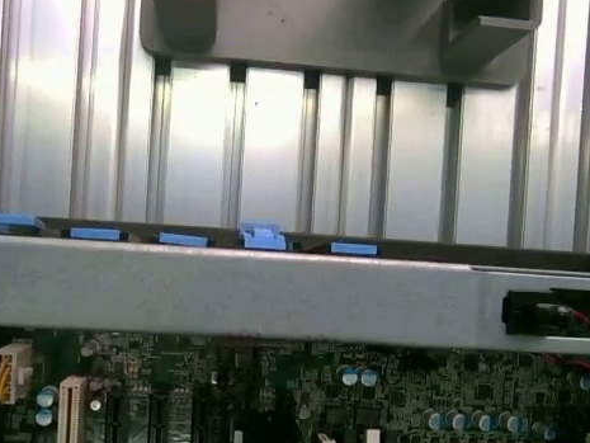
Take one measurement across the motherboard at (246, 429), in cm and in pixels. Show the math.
Actual size: about 27.9 cm
Endpoints: (5, 429), (563, 429)
Size in pixels = 563 - 5 = 558 px
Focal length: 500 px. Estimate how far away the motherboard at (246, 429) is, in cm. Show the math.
Depth = focal length * actual size / size in pixels = 500 * 27.9 / 558 = 25.0 cm
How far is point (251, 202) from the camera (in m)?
0.26
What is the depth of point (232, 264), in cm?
9.5
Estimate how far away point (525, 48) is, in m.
0.27
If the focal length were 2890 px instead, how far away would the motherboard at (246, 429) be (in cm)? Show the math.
Depth = focal length * actual size / size in pixels = 2890 * 27.9 / 558 = 144.5 cm
